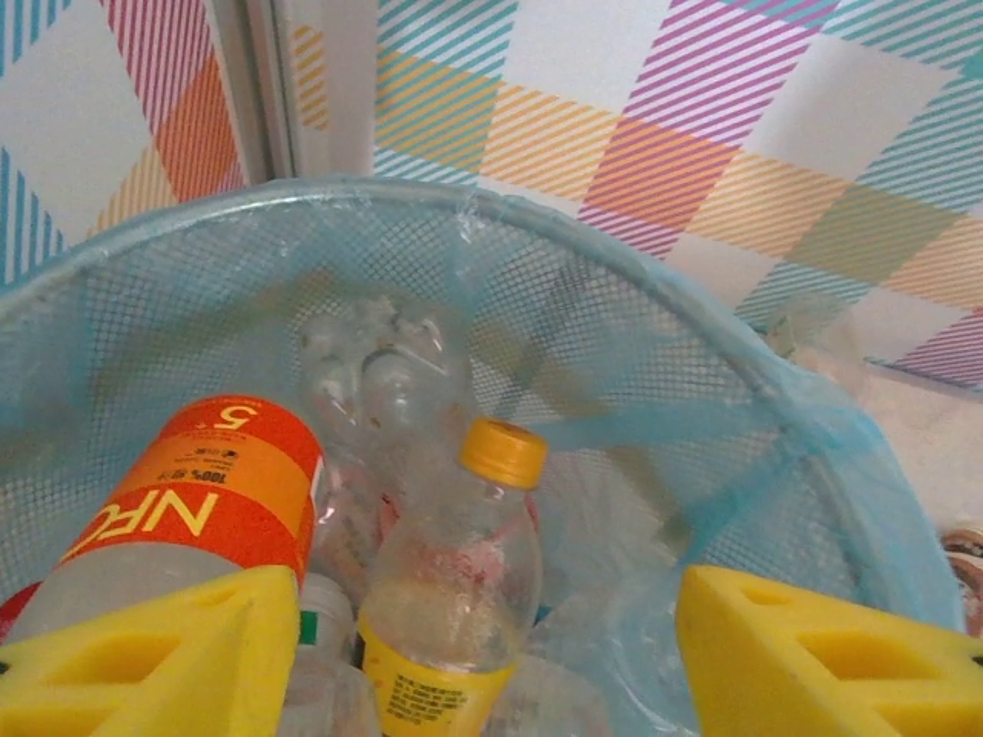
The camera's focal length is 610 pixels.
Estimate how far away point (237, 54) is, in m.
0.403
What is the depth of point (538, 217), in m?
0.201
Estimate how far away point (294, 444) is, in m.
0.191
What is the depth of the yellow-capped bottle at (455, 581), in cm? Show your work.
Real span: about 6.0 cm
Opposite edges: (378, 558), (536, 607)
Span in the image = sqrt((536 - 378)^2 + (607 - 558)^2) = 165 px
Distance from the camera = focal length * real span / span in the image = 610 * 6.0 / 165 = 22.2 cm
